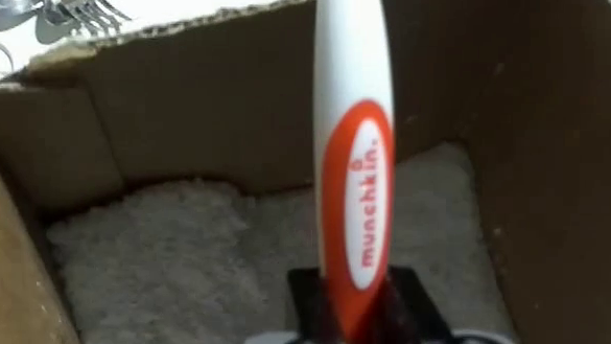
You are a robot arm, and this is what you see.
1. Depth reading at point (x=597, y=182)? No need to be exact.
Approximately 21 cm.
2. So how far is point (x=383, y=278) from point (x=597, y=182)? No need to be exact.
Approximately 8 cm.
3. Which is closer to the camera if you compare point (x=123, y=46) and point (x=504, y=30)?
Point (x=123, y=46).
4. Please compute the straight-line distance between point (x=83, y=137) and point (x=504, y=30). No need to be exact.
Approximately 12 cm.
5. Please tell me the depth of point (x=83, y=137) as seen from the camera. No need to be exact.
Approximately 20 cm.
